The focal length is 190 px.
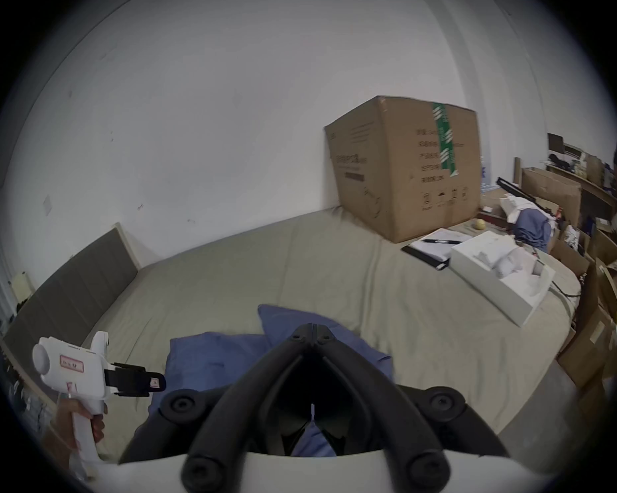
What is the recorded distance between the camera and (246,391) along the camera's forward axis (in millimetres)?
51

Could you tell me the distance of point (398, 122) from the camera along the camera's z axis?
1.472ft

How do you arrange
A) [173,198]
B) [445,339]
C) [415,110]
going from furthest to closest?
[173,198] → [415,110] → [445,339]

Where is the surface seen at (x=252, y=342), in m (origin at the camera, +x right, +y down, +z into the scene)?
(-0.118, 0.202, 0.355)

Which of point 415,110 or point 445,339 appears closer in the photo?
point 445,339

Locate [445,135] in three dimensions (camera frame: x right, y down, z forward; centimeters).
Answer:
(48.4, -39.5, 47.8)

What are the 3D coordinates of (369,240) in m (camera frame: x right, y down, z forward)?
(0.228, -0.024, 0.678)

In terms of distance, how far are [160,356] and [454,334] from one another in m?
0.693

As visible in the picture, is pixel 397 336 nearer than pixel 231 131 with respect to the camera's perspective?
Yes

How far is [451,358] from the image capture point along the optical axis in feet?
0.759

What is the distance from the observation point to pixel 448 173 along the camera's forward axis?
539mm

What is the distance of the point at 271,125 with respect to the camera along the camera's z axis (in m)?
0.901

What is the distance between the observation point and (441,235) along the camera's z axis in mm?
562

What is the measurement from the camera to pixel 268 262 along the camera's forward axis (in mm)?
680

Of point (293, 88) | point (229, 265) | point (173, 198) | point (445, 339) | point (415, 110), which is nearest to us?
point (445, 339)

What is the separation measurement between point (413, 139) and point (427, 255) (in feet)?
1.218

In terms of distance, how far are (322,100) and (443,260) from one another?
1037 mm

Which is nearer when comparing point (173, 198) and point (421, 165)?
point (421, 165)

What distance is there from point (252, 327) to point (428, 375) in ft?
1.252

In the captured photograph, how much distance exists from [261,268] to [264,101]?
2.971 ft

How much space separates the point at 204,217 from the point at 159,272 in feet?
1.406

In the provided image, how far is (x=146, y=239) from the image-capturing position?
0.973m

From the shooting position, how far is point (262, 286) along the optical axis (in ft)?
1.819
